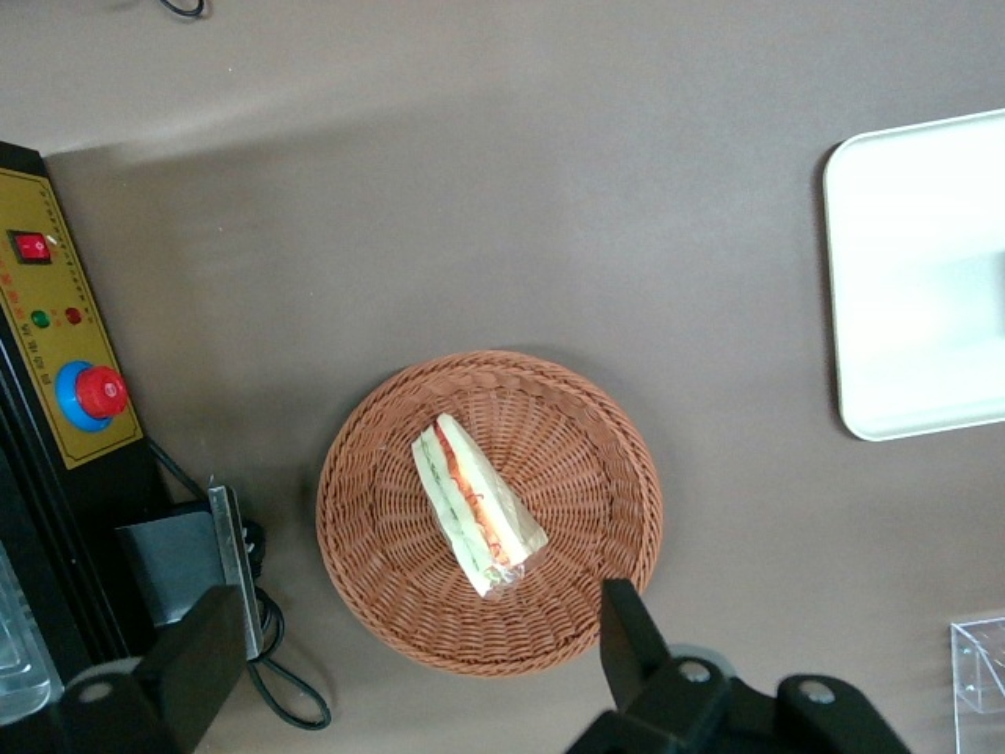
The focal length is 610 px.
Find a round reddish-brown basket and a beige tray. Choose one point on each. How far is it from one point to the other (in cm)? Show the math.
Round reddish-brown basket: at (595, 457), depth ≈ 54.1 cm
Beige tray: at (928, 283), depth ≈ 52.0 cm
Offset in the image plane ≈ 32.2 cm
Depth offset = 54.1 − 52.0 = 2.1 cm
Total distance = √(offset in the image plane² + depth offset²) = √(32.2² + 2.1²) = 32.3 cm
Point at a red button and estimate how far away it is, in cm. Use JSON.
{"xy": [105, 391], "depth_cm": 48.3}
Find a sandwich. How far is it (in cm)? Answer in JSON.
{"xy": [475, 508], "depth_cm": 46.5}
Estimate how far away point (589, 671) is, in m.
0.595
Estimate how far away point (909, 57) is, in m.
0.490
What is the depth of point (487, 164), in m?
0.510
